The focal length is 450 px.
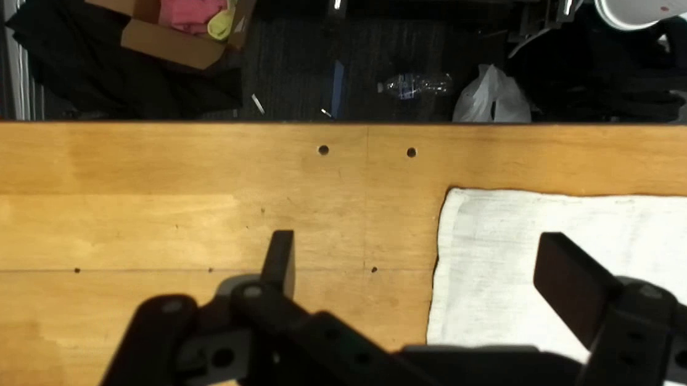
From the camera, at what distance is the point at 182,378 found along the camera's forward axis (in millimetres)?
93

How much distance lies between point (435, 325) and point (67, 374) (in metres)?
0.399

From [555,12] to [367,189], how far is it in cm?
28.2

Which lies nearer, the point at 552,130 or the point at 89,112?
the point at 552,130

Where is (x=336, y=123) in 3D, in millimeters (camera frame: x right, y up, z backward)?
(-7, 65, -418)

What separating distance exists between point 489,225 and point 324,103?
3.315 ft

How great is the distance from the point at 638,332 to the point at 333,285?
37.2cm

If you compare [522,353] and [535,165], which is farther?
[535,165]

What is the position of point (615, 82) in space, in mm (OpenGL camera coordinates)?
(544, 223, -917)

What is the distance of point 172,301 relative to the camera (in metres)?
0.106

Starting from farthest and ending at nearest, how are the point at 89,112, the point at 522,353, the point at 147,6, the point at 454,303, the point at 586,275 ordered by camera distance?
1. the point at 89,112
2. the point at 147,6
3. the point at 454,303
4. the point at 586,275
5. the point at 522,353

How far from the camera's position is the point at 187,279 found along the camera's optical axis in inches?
18.11

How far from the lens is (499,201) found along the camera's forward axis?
1.426 ft

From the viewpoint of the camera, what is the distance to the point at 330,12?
0.476 m

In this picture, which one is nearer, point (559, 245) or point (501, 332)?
point (559, 245)

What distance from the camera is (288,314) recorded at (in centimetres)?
10.3

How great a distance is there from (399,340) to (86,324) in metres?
0.330

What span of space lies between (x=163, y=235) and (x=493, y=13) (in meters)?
0.508

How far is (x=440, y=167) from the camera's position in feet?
1.404

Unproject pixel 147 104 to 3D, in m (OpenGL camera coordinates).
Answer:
(-0.524, 0.235, -1.188)

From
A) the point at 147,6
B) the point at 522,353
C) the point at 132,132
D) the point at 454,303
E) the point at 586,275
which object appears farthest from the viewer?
the point at 147,6

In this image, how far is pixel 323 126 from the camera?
41.7 cm

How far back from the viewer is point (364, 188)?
431mm
